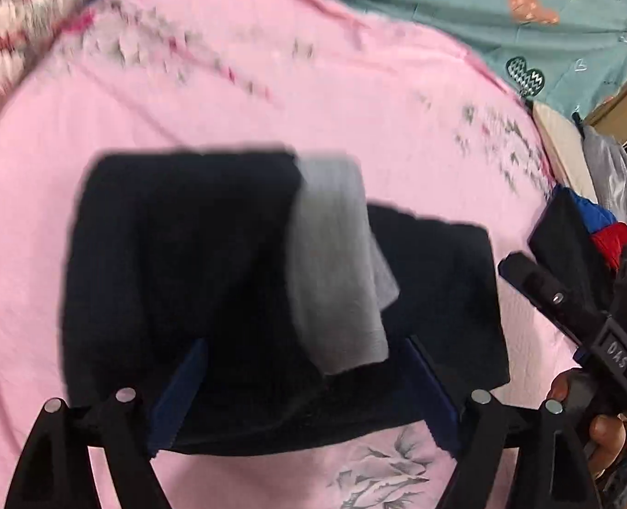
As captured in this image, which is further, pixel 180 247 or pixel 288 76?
pixel 288 76

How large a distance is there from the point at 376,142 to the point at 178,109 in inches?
7.33

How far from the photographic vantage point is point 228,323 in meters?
0.118

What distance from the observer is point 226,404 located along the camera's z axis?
10.8 cm

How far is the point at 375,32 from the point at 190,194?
1.374 feet

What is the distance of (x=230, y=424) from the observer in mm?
104

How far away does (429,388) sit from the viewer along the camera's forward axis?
8.3 cm

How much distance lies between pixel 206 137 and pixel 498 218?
334 millimetres

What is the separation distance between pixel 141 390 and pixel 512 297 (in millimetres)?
333

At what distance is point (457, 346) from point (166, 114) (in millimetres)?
290

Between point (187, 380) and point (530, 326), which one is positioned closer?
point (187, 380)

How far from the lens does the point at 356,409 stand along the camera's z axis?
0.423 ft

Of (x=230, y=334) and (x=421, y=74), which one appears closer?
(x=230, y=334)

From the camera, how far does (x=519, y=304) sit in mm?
256

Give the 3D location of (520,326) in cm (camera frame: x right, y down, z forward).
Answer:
(22.9, 7.7, 24.4)

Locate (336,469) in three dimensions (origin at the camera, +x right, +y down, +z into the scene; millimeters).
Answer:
(16, 132, 137)

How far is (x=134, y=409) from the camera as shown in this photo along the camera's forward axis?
0.059 metres

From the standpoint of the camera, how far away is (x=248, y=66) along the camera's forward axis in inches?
9.42

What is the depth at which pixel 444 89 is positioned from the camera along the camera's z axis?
0.360m

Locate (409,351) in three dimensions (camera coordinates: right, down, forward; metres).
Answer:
(0.038, 0.038, 0.104)

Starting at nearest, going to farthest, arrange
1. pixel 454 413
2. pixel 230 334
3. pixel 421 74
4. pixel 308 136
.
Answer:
1. pixel 454 413
2. pixel 230 334
3. pixel 308 136
4. pixel 421 74

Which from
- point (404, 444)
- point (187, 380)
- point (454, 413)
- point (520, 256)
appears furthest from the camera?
point (520, 256)

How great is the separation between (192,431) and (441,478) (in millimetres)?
184
